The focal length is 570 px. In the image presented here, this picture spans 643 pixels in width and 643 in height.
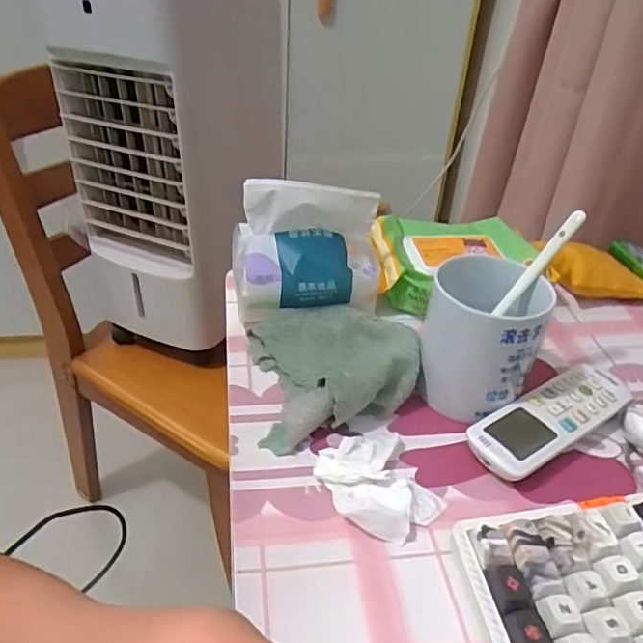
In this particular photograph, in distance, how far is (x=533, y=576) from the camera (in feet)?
0.954

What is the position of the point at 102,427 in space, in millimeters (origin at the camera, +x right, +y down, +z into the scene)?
(-429, 207, 1114)

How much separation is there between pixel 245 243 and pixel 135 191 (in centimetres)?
35.8

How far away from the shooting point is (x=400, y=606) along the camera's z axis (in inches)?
11.99

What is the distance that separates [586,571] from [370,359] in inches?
7.35

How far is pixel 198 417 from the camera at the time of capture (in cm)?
82.2

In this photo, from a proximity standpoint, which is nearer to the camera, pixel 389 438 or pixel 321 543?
pixel 321 543

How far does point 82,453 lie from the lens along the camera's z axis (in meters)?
1.100

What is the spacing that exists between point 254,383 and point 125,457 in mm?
822

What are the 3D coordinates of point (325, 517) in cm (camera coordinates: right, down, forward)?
(0.3, 11.8, 34.1)

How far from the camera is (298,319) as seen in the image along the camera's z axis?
0.475 m

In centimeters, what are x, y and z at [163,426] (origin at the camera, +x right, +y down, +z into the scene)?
(-23.1, 15.4, 83.2)

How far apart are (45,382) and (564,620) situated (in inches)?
56.74

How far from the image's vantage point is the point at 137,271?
2.740ft

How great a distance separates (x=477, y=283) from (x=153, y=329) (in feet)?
1.950

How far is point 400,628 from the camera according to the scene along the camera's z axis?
0.969ft

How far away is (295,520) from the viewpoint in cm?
33.9

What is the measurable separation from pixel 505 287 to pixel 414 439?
0.128m

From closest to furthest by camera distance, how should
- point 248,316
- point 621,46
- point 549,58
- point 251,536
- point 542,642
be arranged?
point 542,642, point 251,536, point 248,316, point 621,46, point 549,58

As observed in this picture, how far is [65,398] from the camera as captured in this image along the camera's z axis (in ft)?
3.311

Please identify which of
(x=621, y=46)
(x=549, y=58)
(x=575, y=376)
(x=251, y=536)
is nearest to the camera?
(x=251, y=536)

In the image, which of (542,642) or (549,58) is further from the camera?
(549,58)
